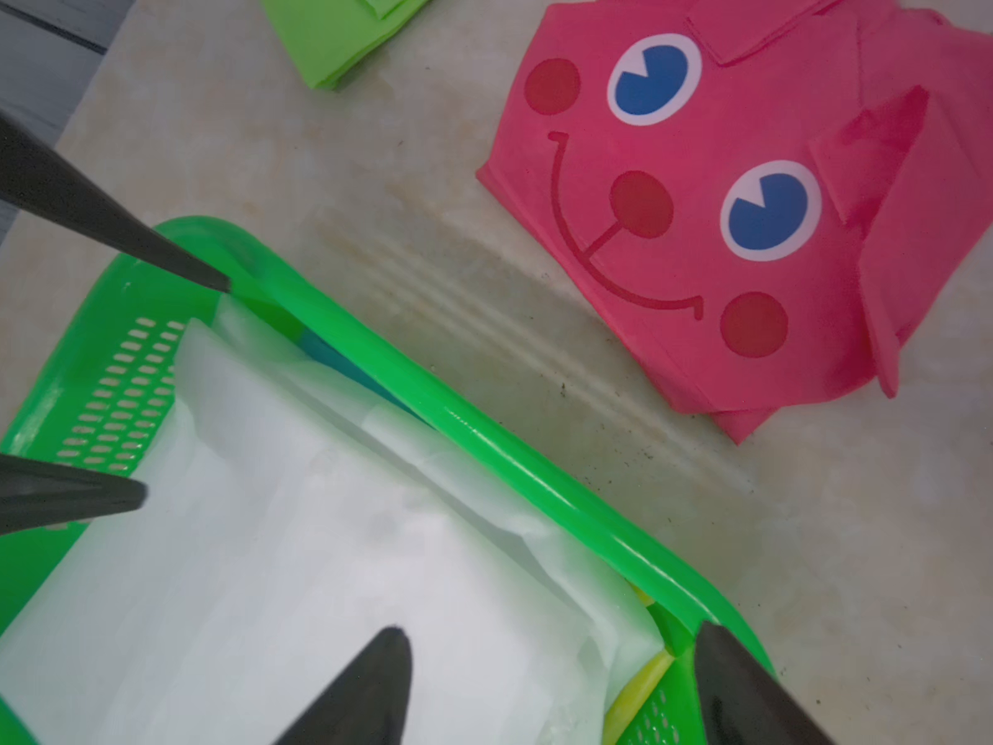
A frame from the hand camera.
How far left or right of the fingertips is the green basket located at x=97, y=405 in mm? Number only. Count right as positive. -252
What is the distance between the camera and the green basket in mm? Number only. 228
